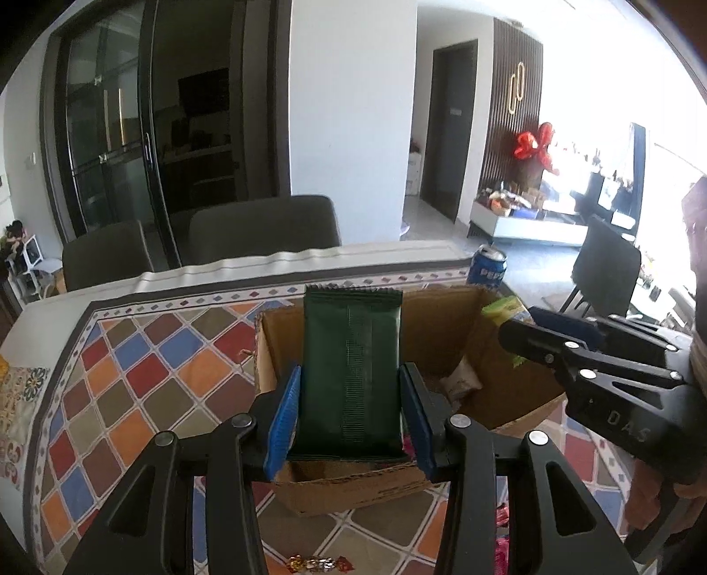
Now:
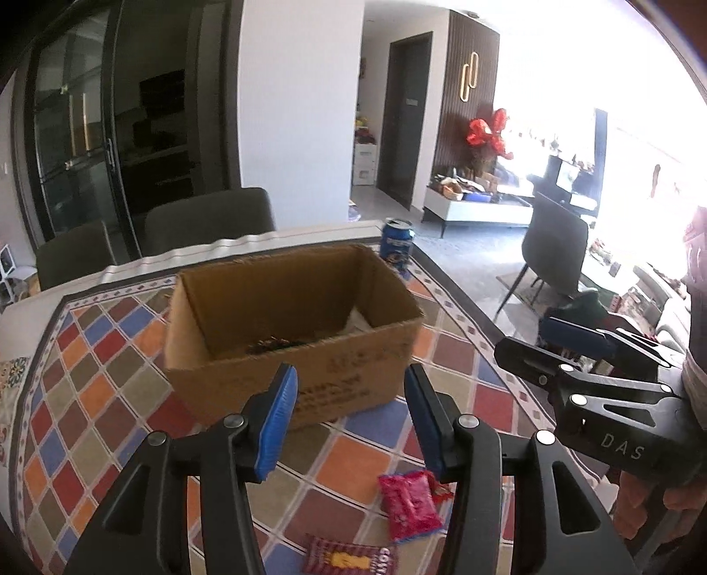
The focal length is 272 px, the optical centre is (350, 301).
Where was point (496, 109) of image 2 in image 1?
[542, 122]
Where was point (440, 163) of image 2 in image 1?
[488, 176]
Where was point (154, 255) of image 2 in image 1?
[199, 264]
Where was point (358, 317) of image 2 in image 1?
[466, 368]
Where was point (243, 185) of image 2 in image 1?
[294, 190]
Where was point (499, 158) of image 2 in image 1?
[545, 173]
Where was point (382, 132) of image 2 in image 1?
[427, 141]
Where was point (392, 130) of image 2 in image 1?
[436, 140]
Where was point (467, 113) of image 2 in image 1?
[514, 126]
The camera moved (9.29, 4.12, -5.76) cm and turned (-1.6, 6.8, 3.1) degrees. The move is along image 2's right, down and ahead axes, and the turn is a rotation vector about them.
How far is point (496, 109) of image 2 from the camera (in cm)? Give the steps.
Match in image 1: (542, 122)
Lens distortion: too large to triangulate
Depth by eye: about 194.9 cm
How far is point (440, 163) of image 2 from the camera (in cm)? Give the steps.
Match in image 1: (488, 176)
Lens distortion: too large to triangulate
Depth by eye: about 228.0 cm
